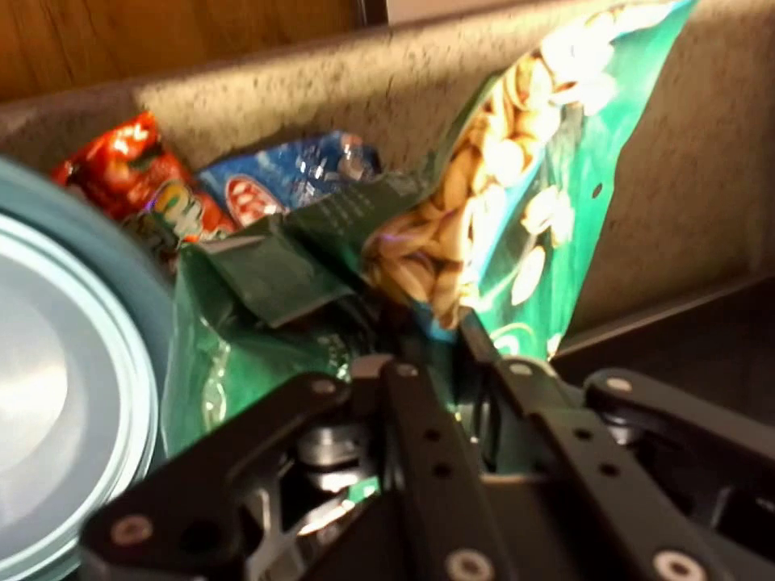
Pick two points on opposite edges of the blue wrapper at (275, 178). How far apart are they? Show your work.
Physical size ~ 10.2 cm
Endpoints: (215, 199), (372, 147)
Apparent size = sqrt((372 - 215)**2 + (199 - 147)**2) = 165 px
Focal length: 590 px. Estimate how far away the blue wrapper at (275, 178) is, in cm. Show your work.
Distance from the camera = focal length * physical size / apparent size = 590 * 10.2 / 165 = 36.5 cm
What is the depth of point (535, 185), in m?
0.155
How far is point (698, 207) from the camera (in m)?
0.495
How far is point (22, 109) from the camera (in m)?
0.310
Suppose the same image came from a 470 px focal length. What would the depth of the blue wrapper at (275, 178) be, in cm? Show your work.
Distance from the camera = focal length * physical size / apparent size = 470 * 10.2 / 165 = 29.1 cm
